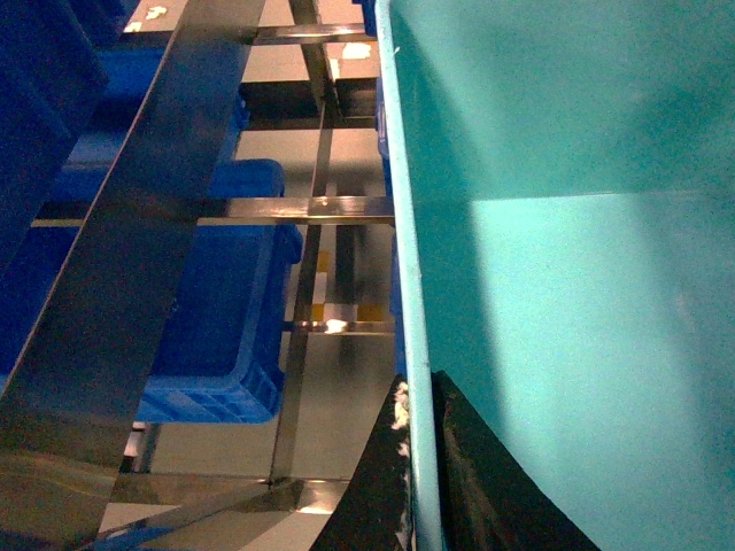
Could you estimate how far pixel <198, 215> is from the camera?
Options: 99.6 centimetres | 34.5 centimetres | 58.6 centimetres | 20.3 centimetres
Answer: 34.5 centimetres
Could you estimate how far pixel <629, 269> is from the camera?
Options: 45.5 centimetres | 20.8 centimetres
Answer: 20.8 centimetres
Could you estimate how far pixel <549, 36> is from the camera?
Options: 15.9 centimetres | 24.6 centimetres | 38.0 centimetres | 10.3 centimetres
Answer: 15.9 centimetres
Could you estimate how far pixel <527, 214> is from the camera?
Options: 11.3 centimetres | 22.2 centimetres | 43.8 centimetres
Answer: 22.2 centimetres
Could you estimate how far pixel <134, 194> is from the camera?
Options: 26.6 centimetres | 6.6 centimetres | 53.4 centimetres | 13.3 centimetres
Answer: 26.6 centimetres
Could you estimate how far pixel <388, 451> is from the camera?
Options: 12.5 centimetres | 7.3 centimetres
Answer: 7.3 centimetres
